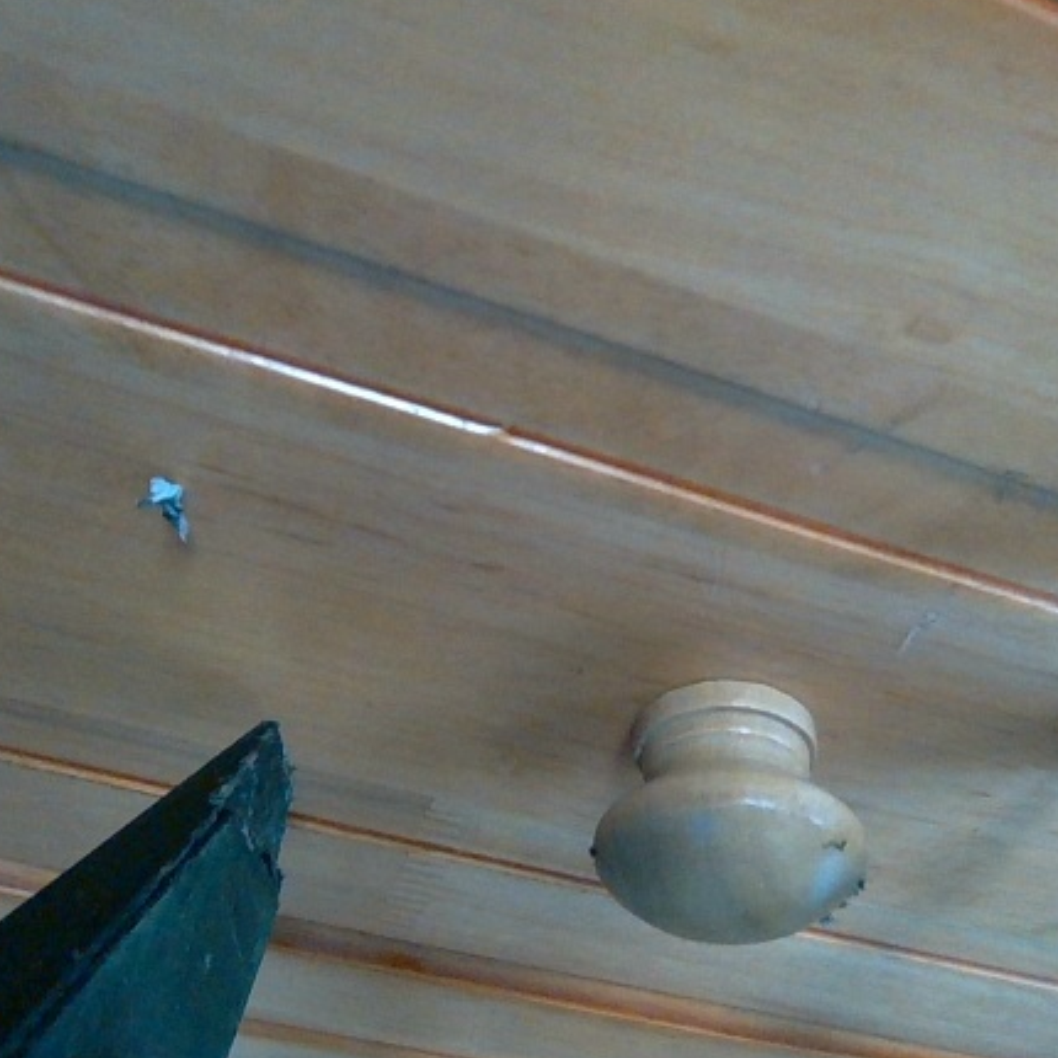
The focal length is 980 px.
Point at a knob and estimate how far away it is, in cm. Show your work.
Pixel: (729, 823)
Edge pixels: (659, 698), (772, 941)
Apparent span = sqrt((772 - 659)^2 + (941 - 698)^2) = 268 px
True span: about 2.5 cm
Depth = focal length * true span / apparent span = 980 * 2.5 / 268 = 9.1 cm
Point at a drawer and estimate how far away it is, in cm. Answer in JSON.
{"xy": [547, 343], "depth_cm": 7.1}
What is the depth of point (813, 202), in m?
0.062
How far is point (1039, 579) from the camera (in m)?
0.084
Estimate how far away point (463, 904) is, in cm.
13.8
